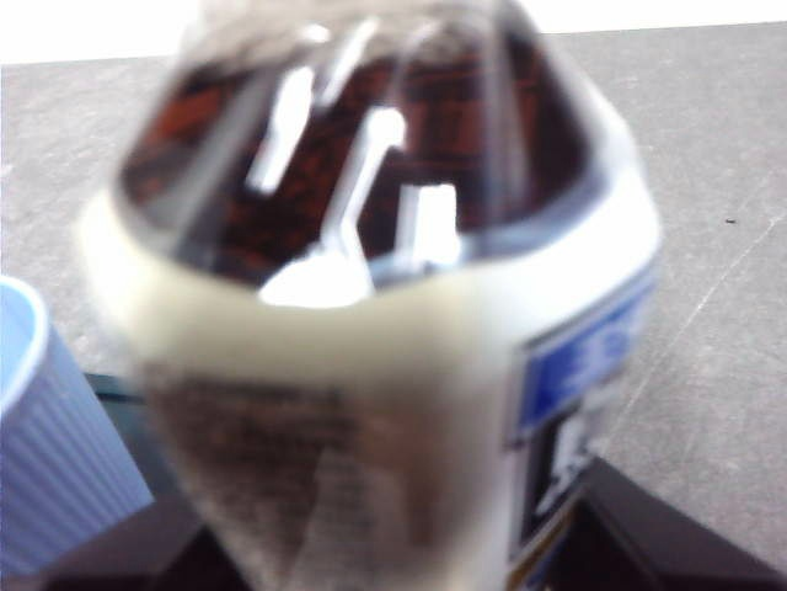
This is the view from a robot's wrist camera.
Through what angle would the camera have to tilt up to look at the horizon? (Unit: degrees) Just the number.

44

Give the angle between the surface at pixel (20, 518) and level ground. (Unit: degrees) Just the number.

85

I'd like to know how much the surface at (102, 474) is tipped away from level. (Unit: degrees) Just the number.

85

